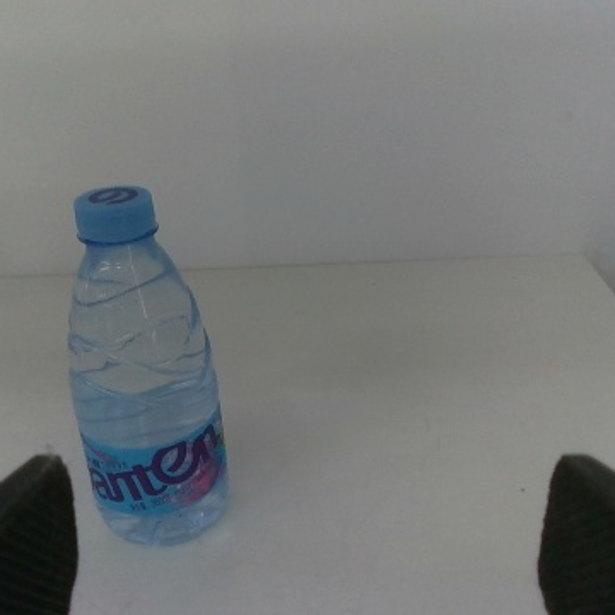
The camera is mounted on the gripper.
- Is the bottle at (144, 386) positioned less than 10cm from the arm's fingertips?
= No.
